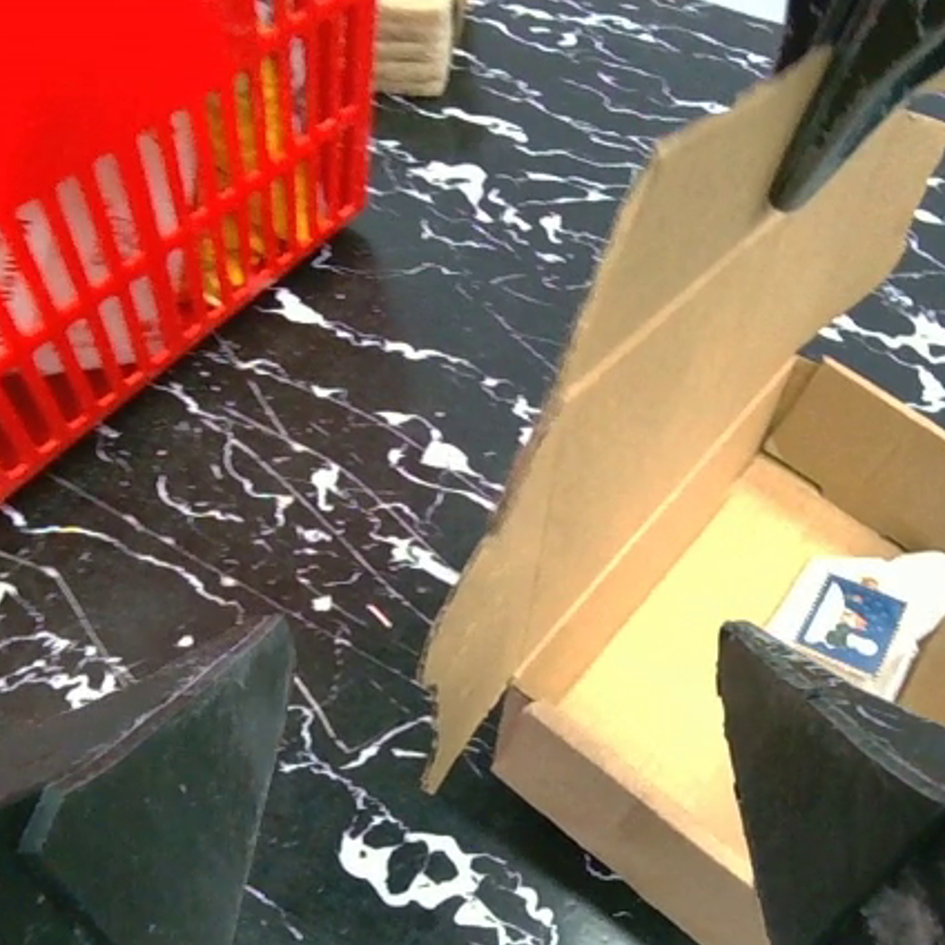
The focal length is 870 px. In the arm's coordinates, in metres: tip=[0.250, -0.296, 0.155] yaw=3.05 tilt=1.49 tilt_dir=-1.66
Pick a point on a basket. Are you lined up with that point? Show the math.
Basket: pixel (47, 183)
Where the gripper would land if lowered straight down: (484, 870)
Offset right in the picture ~ -0.138 m
Offset up in the picture ~ 0.164 m
Picture right, in the arm's axes = (cos(yaw), sin(yaw)) = (cos(3.05), sin(3.05)) = (-0.996, 0.091)
Picture up, in the arm's axes = (-sin(yaw), cos(yaw)) = (-0.091, -0.996)
Move = offset right * picture right + offset up * picture up = -0.138 * (-0.996, 0.091) + 0.164 * (-0.091, -0.996) = (0.123, -0.176) m
Goal = tip + move = (0.250, -0.296) + (0.123, -0.176) = (0.373, -0.472) m
Length of the move = sqrt(0.123**2 + (-0.176)**2) = 0.215 m
Lined up (within 0.02 m)? 0.215 >= 0.02, so no
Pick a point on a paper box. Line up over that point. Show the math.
Paper box: pixel (725, 513)
Where the gripper would land if lowered straight down: (484, 870)
Offset right in the picture ~ 0.089 m
Offset up in the picture ~ 0.129 m
Picture right, in the arm's axes = (cos(yaw), sin(yaw)) = (cos(3.05), sin(3.05)) = (-0.996, 0.091)
Picture up, in the arm's axes = (-sin(yaw), cos(yaw)) = (-0.091, -0.996)
Move = offset right * picture right + offset up * picture up = 0.089 * (-0.996, 0.091) + 0.129 * (-0.091, -0.996) = (-0.100, -0.120) m
Goal = tip + move = (0.250, -0.296) + (-0.100, -0.120) = (0.150, -0.416) m
Length of the move = sqrt((-0.100)**2 + (-0.120)**2) = 0.156 m
Lined up already (within 0.02 m)? 0.156 >= 0.02, so no
